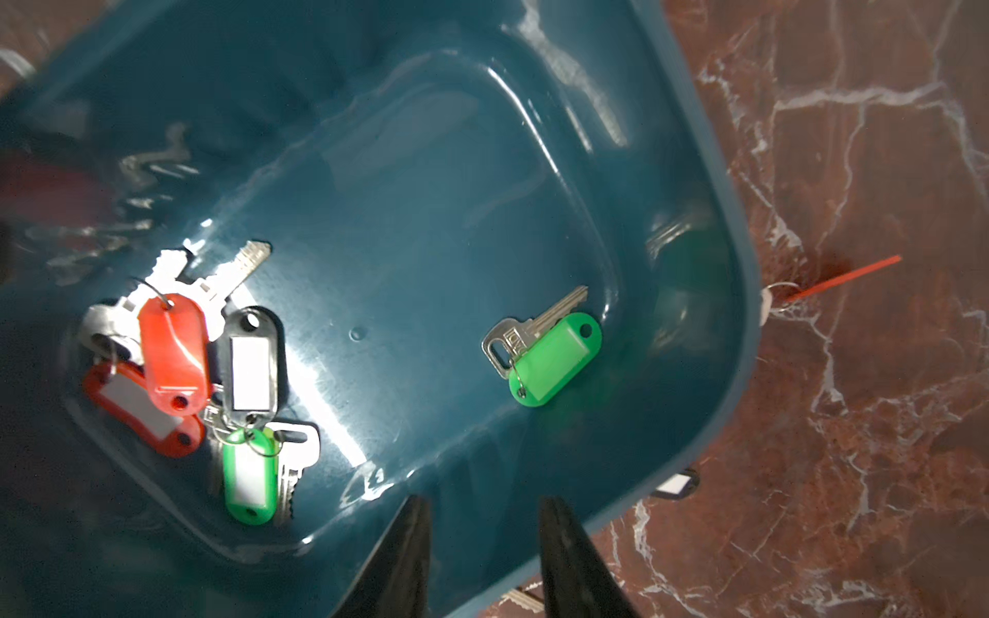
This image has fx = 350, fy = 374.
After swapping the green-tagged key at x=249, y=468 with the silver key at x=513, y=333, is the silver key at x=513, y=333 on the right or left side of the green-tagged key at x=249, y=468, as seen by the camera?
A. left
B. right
A
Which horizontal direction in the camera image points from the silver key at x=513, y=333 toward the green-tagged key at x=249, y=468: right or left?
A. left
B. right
A
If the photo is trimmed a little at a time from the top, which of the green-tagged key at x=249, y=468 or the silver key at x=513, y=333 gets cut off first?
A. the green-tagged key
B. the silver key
B
